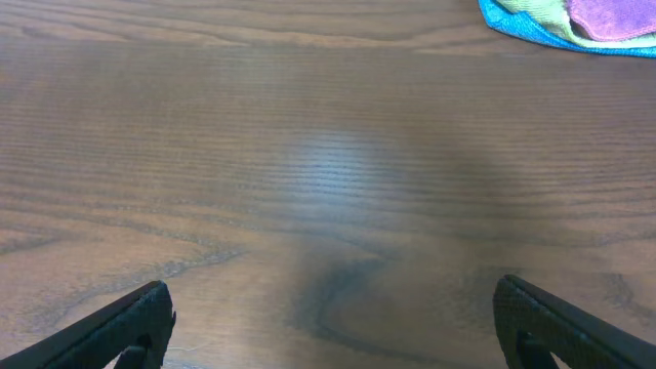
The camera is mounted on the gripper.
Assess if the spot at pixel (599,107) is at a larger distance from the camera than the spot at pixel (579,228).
Yes
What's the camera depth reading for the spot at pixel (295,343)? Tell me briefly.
17.1 cm, roughly.
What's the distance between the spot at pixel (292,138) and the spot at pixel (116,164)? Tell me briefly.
12.1 cm or so.
